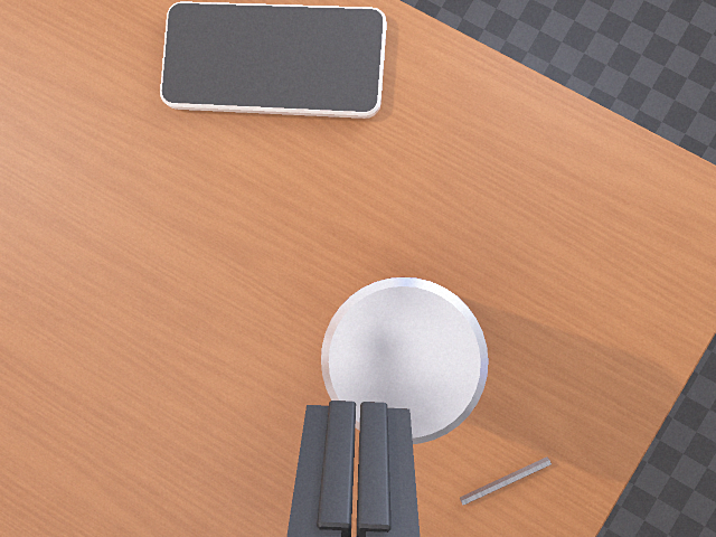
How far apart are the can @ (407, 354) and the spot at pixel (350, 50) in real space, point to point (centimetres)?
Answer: 21.4 centimetres
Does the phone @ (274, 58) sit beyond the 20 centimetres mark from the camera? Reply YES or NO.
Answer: YES
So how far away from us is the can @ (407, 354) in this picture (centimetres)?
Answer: 21.1 centimetres
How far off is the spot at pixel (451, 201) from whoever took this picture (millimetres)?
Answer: 322 millimetres
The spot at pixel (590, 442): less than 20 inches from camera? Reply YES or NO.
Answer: YES
